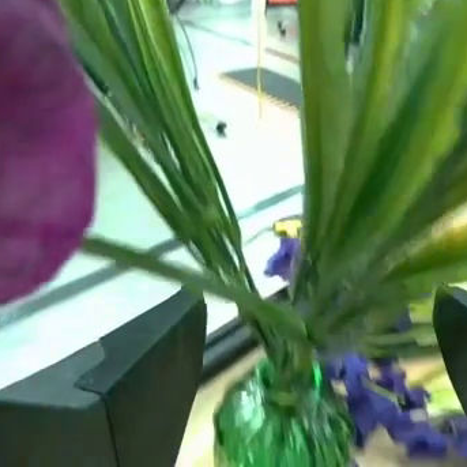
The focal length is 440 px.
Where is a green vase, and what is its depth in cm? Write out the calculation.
Position in the image: (283, 425)
Edges: (215, 414), (347, 414)
Apparent span = 347 - 215 = 132 px
Actual span ≈ 5.7 cm
Distance from the camera = focal length * actual span / apparent span = 440 * 5.7 / 132 = 19.0 cm
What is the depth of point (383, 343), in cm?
27.2
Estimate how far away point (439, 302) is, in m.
0.105
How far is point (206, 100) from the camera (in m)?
2.913
